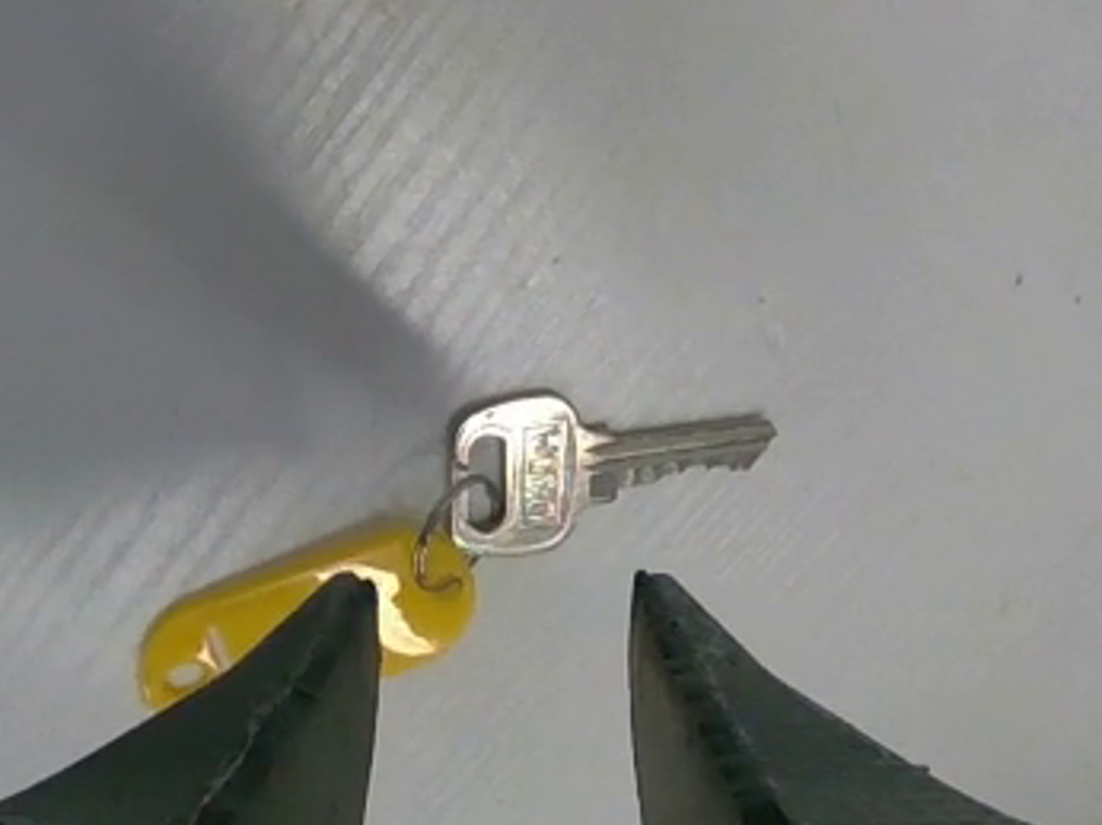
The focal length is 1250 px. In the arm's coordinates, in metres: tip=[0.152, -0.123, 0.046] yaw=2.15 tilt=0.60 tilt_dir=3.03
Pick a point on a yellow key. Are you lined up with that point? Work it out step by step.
Yellow key: pixel (517, 473)
Going straight down, the gripper lands at: (419, 485)
Gap right in the picture ≈ 0.015 m
Gap up in the picture ≈ 0.000 m
Picture right, in the arm's axes = (cos(yaw), sin(yaw)) = (cos(2.15), sin(2.15)) = (-0.547, 0.837)
Picture up, in the arm's axes = (-sin(yaw), cos(yaw)) = (-0.837, -0.547)
Move = gap right * picture right + gap up * picture up = 0.015 * (-0.547, 0.837) + 0.000 * (-0.837, -0.547) = (-0.008, 0.013) m
Target = tip + move = (0.152, -0.123) + (-0.008, 0.013) = (0.144, -0.110) m
Distance to move = sqrt((-0.008)^2 + 0.013^2) = 0.015 m
Lined up (within 0.02 m)? 0.015 < 0.02, so yes
